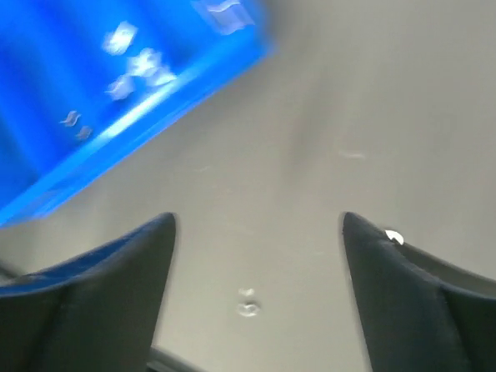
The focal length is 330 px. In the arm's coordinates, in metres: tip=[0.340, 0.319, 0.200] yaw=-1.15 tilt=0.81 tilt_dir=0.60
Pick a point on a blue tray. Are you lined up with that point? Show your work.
Blue tray: pixel (110, 54)
Where the gripper would land if it went straight down: (294, 180)
Gap right in the image ≈ -0.198 m
Gap up in the image ≈ 0.131 m
Image right, in the arm's axes = (cos(yaw), sin(yaw)) = (cos(-1.15), sin(-1.15)) = (0.408, -0.913)
Image up, in the arm's axes = (-sin(yaw), cos(yaw)) = (0.913, 0.408)
Move = gap right × image right + gap up × image up = -0.198 × (0.408, -0.913) + 0.131 × (0.913, 0.408) = (0.039, 0.234) m
New position = tip + move = (0.340, 0.319) + (0.039, 0.234) = (0.379, 0.553) m
Length of the move = √(0.039² + 0.234²) = 0.237 m
Lined up (within 0.02 m)? 0.237 ≥ 0.02, so no
